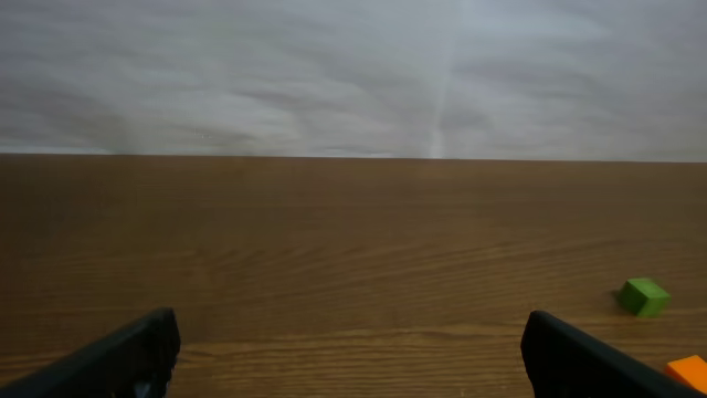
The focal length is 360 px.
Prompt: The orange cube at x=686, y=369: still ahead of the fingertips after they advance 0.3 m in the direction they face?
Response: No

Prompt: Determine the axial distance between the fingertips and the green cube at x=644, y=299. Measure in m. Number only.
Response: 0.216

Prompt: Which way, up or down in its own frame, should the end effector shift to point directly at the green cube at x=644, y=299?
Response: down

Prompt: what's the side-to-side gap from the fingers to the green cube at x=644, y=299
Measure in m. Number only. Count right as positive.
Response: 0.280

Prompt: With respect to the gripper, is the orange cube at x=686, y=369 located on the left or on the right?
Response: right

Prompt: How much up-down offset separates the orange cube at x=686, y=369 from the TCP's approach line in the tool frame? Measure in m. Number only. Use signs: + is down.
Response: 0.184

